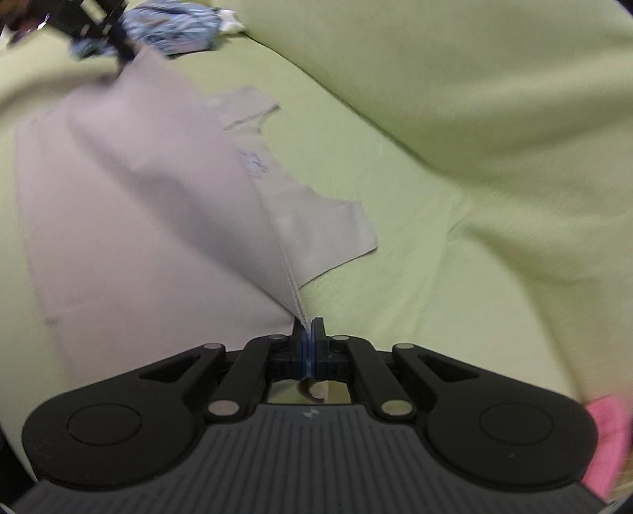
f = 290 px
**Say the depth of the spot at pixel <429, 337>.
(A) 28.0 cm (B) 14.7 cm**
A

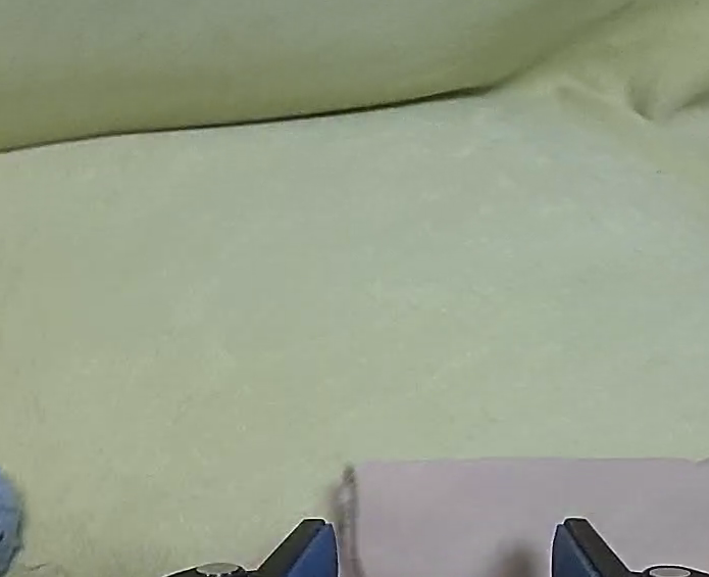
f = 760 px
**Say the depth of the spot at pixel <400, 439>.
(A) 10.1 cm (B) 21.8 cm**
B

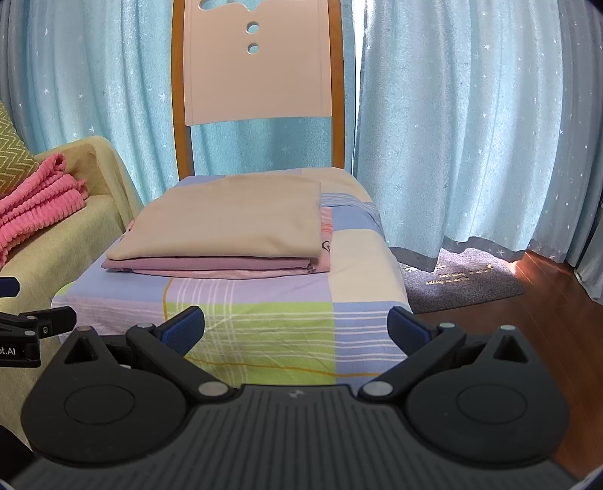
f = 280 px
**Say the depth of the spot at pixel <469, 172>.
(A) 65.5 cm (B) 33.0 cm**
A

